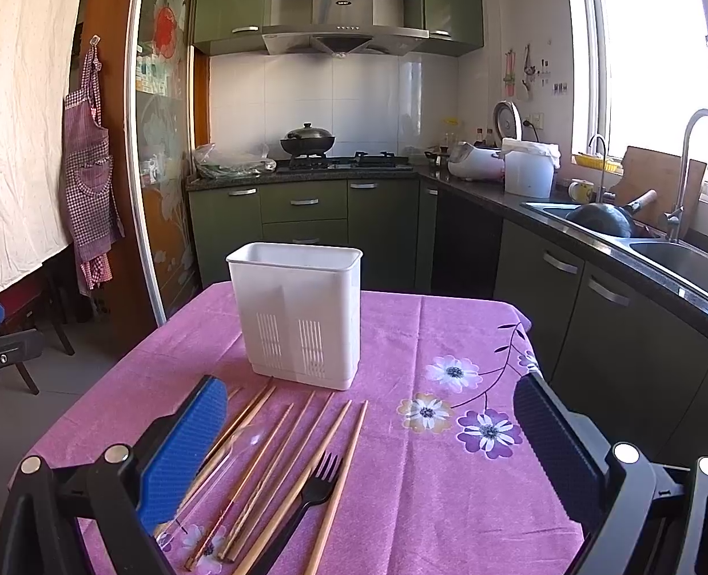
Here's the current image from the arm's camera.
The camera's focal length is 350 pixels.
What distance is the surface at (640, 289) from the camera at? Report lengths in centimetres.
52.0

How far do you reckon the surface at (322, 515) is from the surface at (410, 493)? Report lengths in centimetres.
8.1

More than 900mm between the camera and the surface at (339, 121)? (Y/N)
Y

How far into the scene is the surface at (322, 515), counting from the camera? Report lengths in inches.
10.1

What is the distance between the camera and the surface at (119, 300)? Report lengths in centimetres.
136.5

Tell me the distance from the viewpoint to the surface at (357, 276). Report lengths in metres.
0.372

